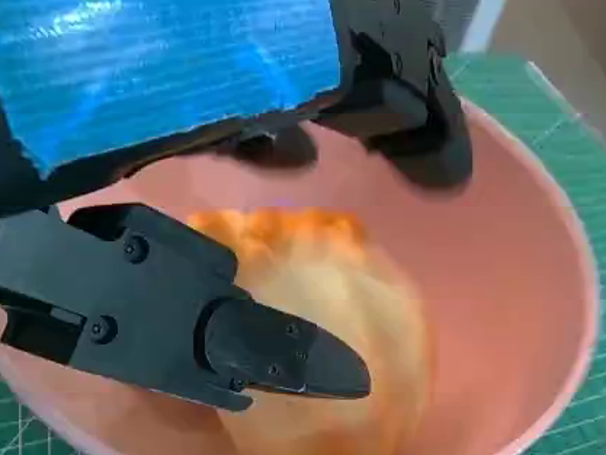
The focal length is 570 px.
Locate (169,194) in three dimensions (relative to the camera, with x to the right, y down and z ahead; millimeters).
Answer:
(-56, -14, 248)

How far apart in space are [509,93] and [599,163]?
0.09m

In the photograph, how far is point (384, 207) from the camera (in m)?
0.27

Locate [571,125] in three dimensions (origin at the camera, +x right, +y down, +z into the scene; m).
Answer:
(0.212, -0.080, 0.435)

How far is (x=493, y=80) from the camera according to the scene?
0.46 metres

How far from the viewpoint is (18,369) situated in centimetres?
13.4

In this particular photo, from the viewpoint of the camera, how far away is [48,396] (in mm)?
132

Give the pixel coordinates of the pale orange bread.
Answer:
(374, 308)

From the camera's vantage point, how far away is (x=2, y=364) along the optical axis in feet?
0.44

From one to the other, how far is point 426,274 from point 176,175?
117 mm

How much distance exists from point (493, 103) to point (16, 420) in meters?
0.37

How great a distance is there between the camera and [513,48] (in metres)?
1.92

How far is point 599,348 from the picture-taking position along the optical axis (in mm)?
287

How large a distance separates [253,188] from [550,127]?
27.2 centimetres

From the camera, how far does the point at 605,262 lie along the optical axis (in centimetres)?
33.3

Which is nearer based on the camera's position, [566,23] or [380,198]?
[380,198]
